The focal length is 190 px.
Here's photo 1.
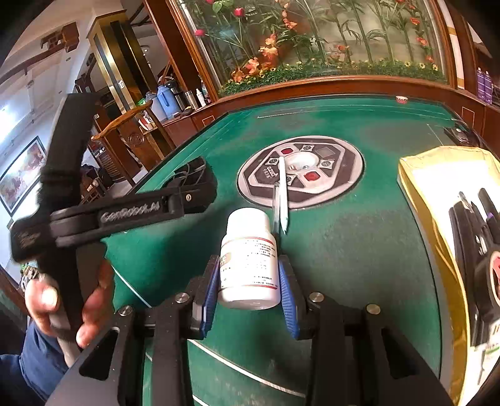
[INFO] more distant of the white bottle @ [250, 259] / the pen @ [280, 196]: The pen
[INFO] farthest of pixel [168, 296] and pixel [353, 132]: Pixel [353, 132]
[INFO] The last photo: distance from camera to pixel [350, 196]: 19.1 cm
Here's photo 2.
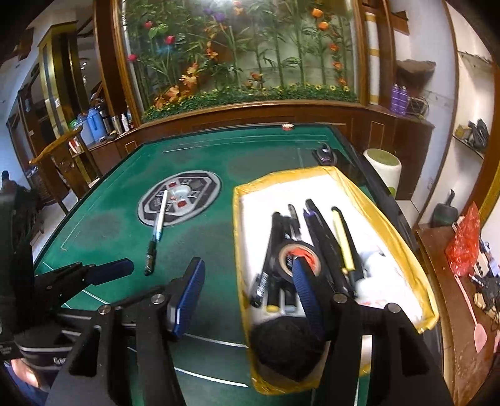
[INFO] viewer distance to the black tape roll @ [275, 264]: 19.3 cm
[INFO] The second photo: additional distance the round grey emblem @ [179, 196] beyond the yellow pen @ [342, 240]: 16.1 cm
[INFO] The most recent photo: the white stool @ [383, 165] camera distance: 86.6 cm
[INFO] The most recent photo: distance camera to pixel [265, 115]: 118.0 cm
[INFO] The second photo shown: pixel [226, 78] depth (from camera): 111.7 cm
